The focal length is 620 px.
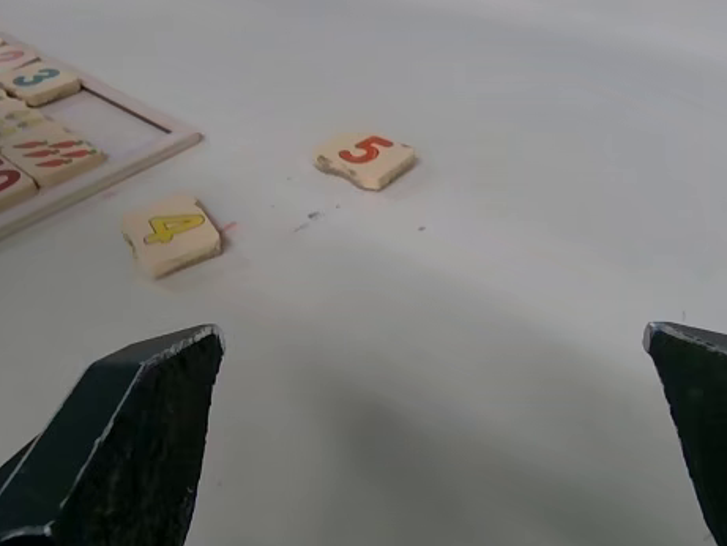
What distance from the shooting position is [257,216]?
0.218m

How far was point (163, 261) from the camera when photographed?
0.195 meters

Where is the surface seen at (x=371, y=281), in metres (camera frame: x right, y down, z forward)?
(0.002, 0.003, 0.189)

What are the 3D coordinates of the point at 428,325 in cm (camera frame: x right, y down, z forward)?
(1.8, 1.5, 17.4)

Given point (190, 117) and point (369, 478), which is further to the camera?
point (190, 117)

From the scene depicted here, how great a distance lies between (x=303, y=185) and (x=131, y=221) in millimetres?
62

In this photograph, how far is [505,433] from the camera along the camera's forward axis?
14.5 cm

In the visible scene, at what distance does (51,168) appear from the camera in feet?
0.784

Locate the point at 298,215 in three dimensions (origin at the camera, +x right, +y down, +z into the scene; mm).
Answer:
(-23, -20, 217)

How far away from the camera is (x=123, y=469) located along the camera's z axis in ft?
0.216

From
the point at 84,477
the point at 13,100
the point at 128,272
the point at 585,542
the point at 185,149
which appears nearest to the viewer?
the point at 84,477

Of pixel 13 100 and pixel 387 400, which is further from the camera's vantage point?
pixel 13 100

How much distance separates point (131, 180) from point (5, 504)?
196 mm

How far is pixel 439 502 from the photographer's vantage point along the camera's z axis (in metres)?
0.132

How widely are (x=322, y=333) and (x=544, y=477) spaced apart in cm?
7.1

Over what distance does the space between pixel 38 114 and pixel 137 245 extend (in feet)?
0.387

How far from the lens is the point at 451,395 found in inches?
6.08

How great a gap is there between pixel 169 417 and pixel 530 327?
0.117 m

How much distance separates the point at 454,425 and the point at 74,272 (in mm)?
131

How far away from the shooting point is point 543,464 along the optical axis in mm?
138

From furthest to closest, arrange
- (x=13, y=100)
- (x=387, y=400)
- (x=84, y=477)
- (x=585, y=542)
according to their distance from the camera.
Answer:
(x=13, y=100)
(x=387, y=400)
(x=585, y=542)
(x=84, y=477)

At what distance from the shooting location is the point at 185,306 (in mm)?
184

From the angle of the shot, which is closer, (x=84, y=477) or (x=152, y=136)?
(x=84, y=477)
